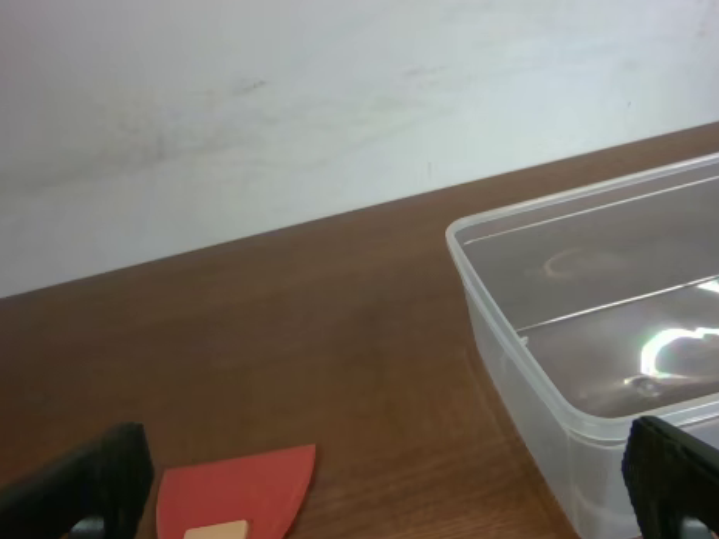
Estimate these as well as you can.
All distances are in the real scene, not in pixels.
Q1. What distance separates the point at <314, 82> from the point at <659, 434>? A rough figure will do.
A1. Around 54 centimetres.

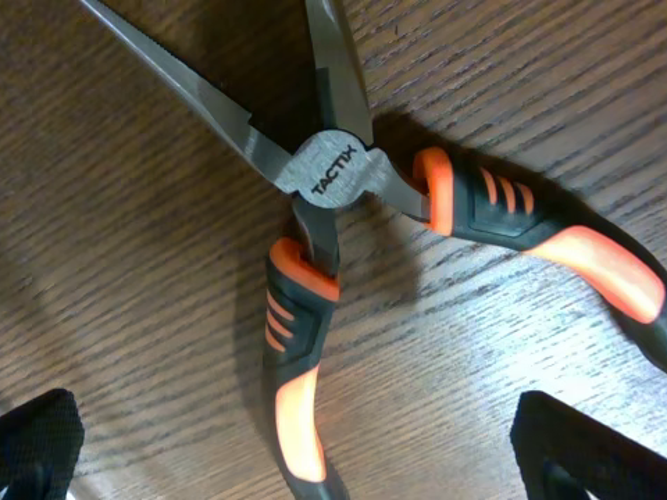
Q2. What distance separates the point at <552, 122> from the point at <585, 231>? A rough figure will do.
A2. Around 3 centimetres.

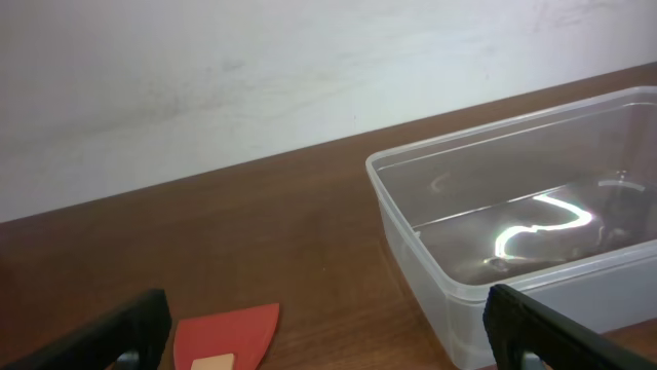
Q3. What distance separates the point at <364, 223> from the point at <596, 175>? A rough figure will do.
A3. Around 27 centimetres.

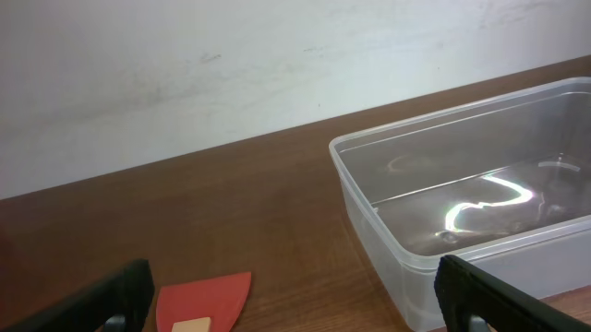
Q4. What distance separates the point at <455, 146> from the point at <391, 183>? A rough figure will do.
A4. Around 9 centimetres.

